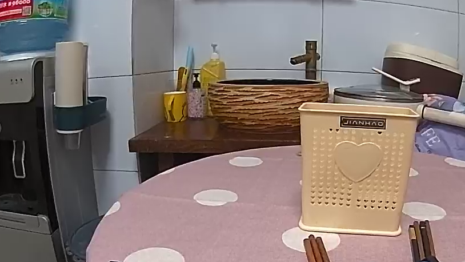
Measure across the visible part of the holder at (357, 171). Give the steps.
Physical size ≈ 12.9 cm
Opposite edges: (303, 166), (408, 171)
Apparent size = sqrt((408 - 303)^2 + (171 - 166)^2) = 105 px
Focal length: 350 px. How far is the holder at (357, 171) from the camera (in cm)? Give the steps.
Distance from the camera = focal length * physical size / apparent size = 350 * 12.9 / 105 = 43.0 cm
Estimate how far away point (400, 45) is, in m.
1.139
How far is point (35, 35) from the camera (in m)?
0.752
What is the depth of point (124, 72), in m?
0.969
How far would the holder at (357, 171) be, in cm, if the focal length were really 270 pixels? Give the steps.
Distance from the camera = focal length * physical size / apparent size = 270 * 12.9 / 105 = 33.2 cm
